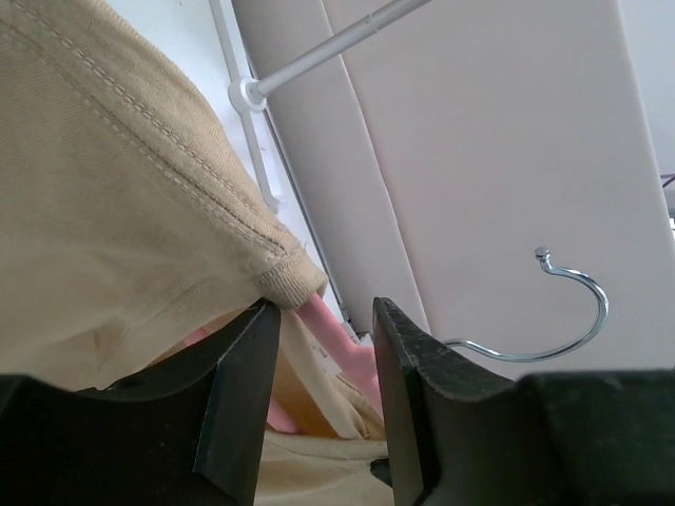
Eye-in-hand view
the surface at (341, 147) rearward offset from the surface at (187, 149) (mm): 600
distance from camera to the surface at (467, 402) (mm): 42
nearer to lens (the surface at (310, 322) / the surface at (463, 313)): surface at (310, 322)
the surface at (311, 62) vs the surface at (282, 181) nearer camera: surface at (311, 62)
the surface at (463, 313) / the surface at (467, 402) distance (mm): 747
